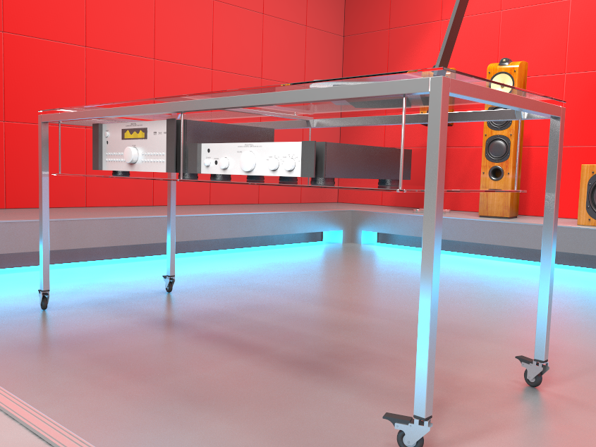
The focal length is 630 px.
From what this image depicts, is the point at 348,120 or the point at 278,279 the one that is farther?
the point at 278,279

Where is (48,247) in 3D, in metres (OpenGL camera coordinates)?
(-0.86, -0.08, -2.15)

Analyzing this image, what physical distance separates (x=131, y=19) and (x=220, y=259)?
69.4 inches

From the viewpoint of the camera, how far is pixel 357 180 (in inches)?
222

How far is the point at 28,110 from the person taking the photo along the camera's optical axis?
3.68 m

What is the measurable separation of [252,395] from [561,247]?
2.76 m

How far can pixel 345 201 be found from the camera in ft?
18.8

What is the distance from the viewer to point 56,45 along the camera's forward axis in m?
3.77

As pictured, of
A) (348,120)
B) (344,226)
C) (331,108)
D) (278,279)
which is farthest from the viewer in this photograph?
(344,226)

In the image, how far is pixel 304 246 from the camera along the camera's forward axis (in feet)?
14.4

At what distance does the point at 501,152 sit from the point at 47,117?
2972 millimetres

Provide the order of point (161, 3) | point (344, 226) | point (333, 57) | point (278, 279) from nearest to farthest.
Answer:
point (278, 279) < point (161, 3) < point (344, 226) < point (333, 57)

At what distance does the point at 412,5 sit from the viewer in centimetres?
517

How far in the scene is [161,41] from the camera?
4.30 metres

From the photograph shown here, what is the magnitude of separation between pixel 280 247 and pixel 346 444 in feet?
10.2

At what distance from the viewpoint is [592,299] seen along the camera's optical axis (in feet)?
8.85

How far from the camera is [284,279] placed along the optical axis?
298 centimetres

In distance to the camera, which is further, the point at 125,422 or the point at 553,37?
the point at 553,37

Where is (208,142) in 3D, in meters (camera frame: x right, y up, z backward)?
(-0.25, 0.22, -1.73)

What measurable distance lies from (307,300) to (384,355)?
77 cm

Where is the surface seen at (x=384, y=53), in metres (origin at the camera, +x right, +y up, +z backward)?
(0.74, 1.45, -5.38)

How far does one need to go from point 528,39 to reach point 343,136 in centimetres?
181

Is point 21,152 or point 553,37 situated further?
point 553,37
